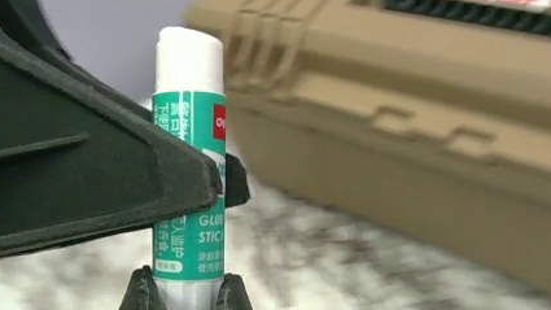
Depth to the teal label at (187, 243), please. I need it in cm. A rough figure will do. Around 13 cm.
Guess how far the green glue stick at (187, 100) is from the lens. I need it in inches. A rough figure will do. 5 in or so.
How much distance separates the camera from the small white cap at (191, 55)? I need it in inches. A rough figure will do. 5 in from the camera.
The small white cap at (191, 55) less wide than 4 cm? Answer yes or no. Yes.
